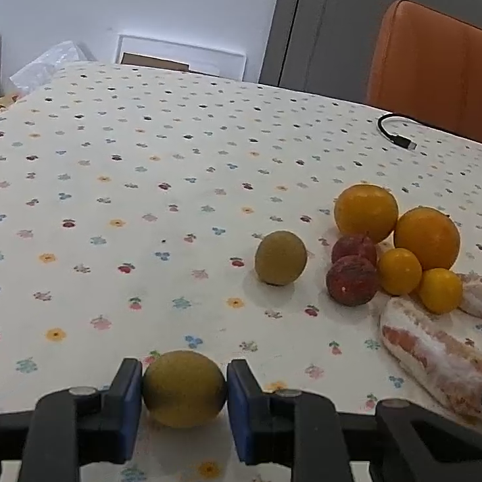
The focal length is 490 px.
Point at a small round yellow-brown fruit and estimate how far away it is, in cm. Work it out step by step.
Pixel: (183, 388)
Endpoints: (184, 350), (184, 429)
Span in pixels = 429 - 350 = 79 px
True span: about 2.5 cm
Distance = focal length * true span / span in pixels = 490 * 2.5 / 79 = 15.5 cm
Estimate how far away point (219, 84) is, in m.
0.523
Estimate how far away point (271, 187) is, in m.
0.328
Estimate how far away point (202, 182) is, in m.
0.316
